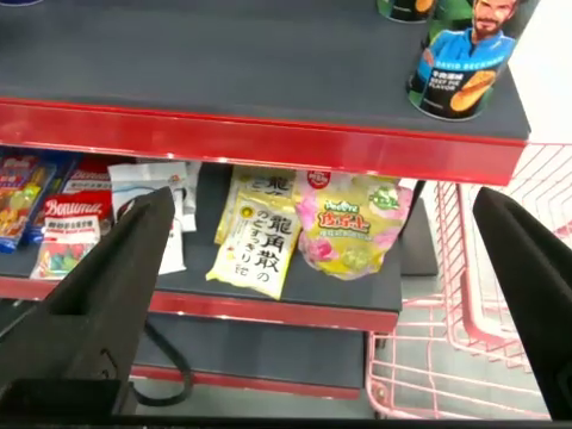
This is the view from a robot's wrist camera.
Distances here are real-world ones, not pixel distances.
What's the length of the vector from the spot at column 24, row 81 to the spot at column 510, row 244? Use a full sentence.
The straight-line distance between the spot at column 24, row 81 and the spot at column 510, row 244 is 37.9 centimeters.
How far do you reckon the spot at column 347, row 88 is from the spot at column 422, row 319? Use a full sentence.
The spot at column 347, row 88 and the spot at column 422, row 319 are 95.8 centimeters apart.
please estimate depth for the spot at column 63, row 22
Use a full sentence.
From the lens, the spot at column 63, row 22 is about 38.6 centimeters away.
